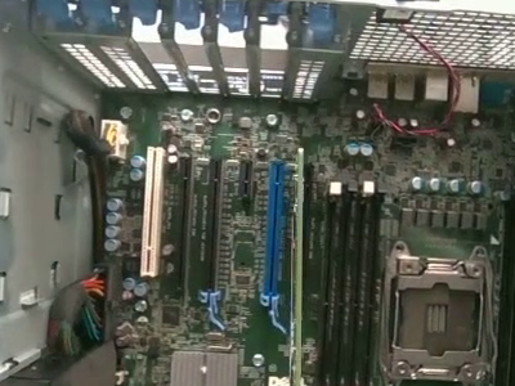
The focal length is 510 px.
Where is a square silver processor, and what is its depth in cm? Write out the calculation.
Position in the image: (202, 377)
Endpoints: (170, 382), (236, 385)
Size in pixels = sqrt((236 - 170)^2 + (385 - 382)^2) = 66 px
Real size: about 4.4 cm
Distance = focal length * real size / size in pixels = 510 * 4.4 / 66 = 34.0 cm
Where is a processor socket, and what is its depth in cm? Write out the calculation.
Position in the image: (437, 306)
Endpoints: (434, 379), (440, 258)
Size in pixels = sqrt((440 - 434)^2 + (379 - 258)^2) = 121 px
Real size: about 8.3 cm
Distance = focal length * real size / size in pixels = 510 * 8.3 / 121 = 35.0 cm
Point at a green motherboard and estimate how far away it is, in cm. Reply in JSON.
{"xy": [263, 291], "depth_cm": 34.3}
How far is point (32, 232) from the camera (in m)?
0.259
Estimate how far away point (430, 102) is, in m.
0.331
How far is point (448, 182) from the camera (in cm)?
34.9
